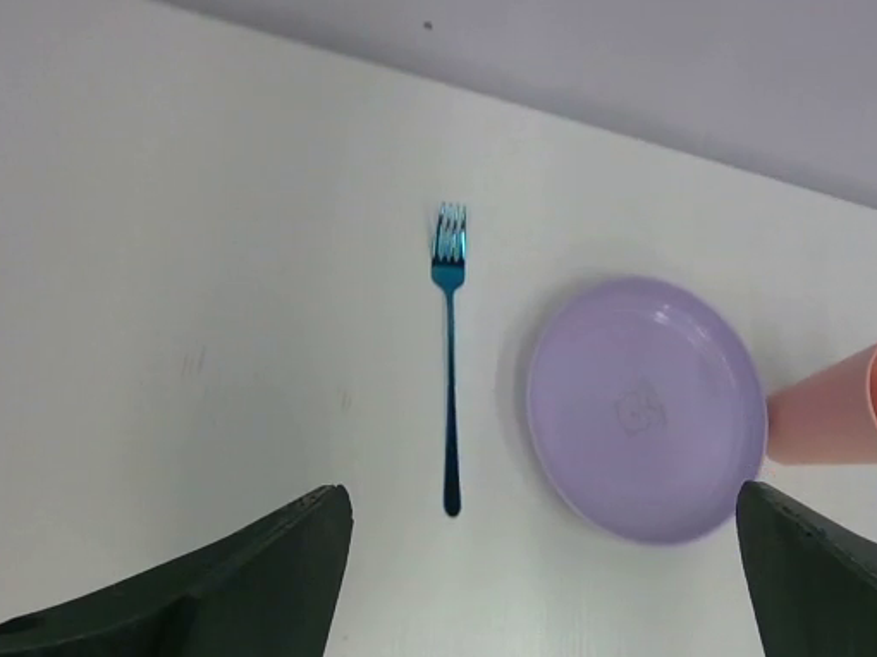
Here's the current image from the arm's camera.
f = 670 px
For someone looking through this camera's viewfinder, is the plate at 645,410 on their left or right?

Right

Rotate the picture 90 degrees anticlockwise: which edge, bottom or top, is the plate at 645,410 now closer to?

Top

